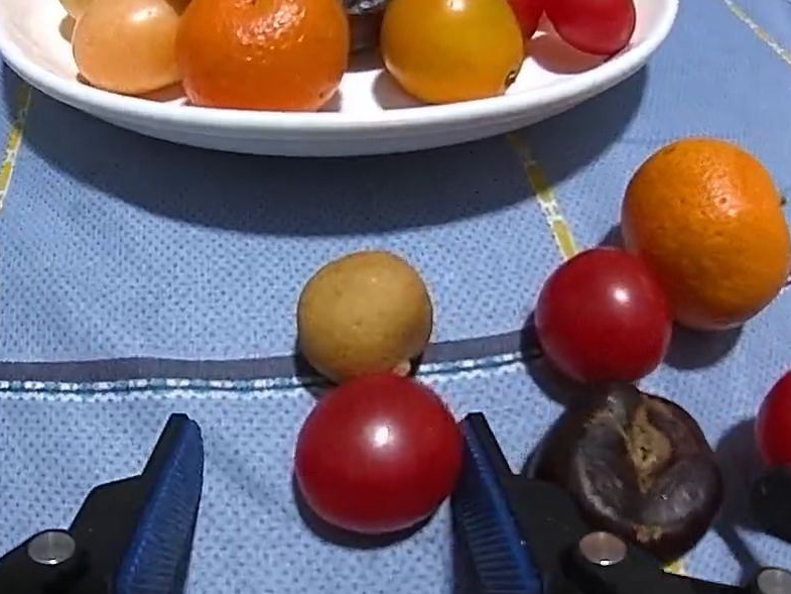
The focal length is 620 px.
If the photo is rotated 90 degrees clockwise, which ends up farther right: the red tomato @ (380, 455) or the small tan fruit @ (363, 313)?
the small tan fruit
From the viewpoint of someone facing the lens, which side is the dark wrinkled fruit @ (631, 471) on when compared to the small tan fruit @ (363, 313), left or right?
left
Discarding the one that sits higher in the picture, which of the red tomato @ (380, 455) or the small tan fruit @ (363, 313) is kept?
the red tomato
